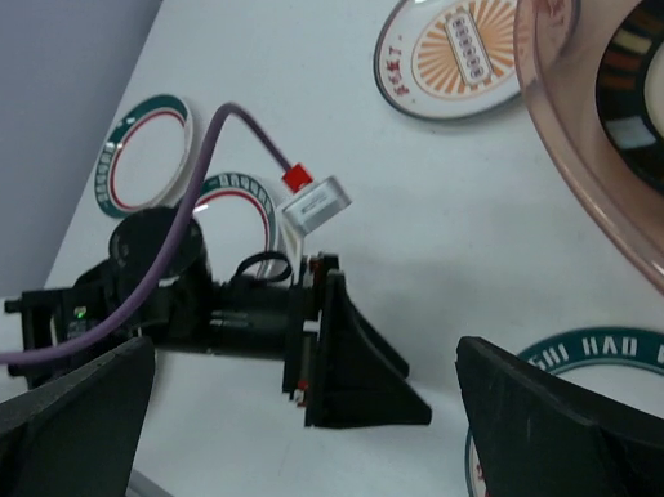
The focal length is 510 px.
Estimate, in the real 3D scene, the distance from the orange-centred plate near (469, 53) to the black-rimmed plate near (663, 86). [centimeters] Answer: About 18.8 cm apart.
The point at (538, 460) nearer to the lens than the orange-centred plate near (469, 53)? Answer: yes
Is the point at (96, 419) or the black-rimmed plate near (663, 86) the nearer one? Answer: Pretty sure it's the point at (96, 419).
